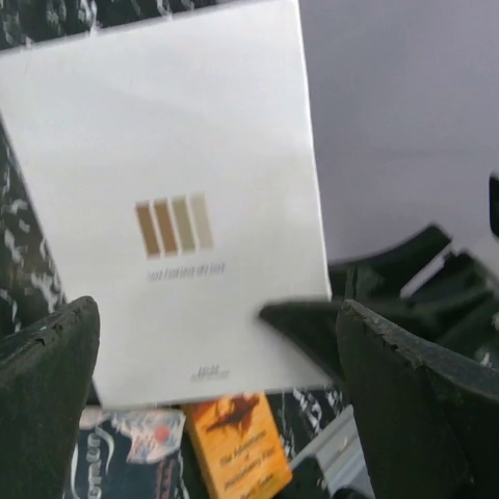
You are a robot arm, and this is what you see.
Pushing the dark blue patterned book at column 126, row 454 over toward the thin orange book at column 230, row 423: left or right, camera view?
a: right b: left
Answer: a: right
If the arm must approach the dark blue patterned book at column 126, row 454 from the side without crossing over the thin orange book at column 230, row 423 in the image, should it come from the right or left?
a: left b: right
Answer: a: left
